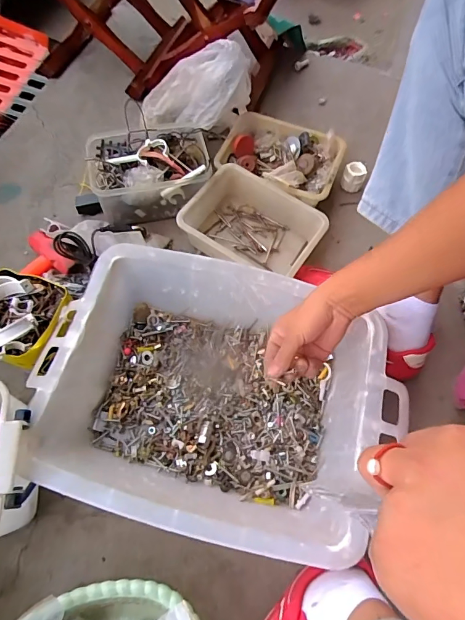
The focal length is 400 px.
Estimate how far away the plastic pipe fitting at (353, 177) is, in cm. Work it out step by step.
Endpoints: (353, 161), (353, 193)
Physical size ~ 6.0 cm
Size in pixels = 193 - 161 = 32 px
Depth = focal length * physical size / size in pixels = 400 * 6.0 / 32 = 75.0 cm
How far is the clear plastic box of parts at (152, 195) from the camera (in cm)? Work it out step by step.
Endpoints: (86, 173), (212, 173)
Physical size ~ 22.5 cm
Size in pixels = 212 - 86 = 126 px
Depth = focal length * physical size / size in pixels = 400 * 22.5 / 126 = 71.4 cm
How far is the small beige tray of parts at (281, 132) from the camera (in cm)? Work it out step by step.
Endpoints: (228, 133), (336, 176)
Physical size ~ 21.5 cm
Size in pixels = sqrt((336 - 228)**2 + (176 - 133)**2) = 116 px
Depth = focal length * physical size / size in pixels = 400 * 21.5 / 116 = 74.1 cm
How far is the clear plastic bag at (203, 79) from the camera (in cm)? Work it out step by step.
Endpoints: (144, 121), (251, 64)
Physical size ~ 22.0 cm
Size in pixels = sqrt((251 - 144)**2 + (121 - 64)**2) = 121 px
Depth = focal length * physical size / size in pixels = 400 * 22.0 / 121 = 72.7 cm
